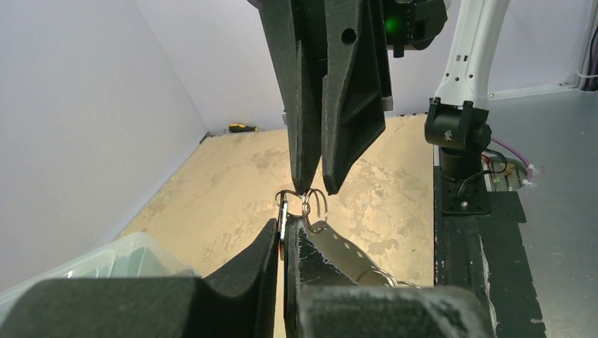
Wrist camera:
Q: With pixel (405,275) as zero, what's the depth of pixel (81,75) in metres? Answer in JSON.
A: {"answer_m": 0.265}
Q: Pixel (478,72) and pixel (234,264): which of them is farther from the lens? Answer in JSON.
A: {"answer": "pixel (478,72)"}
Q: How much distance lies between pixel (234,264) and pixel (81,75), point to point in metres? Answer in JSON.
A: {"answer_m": 0.825}
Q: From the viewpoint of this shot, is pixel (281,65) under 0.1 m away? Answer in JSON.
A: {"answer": false}
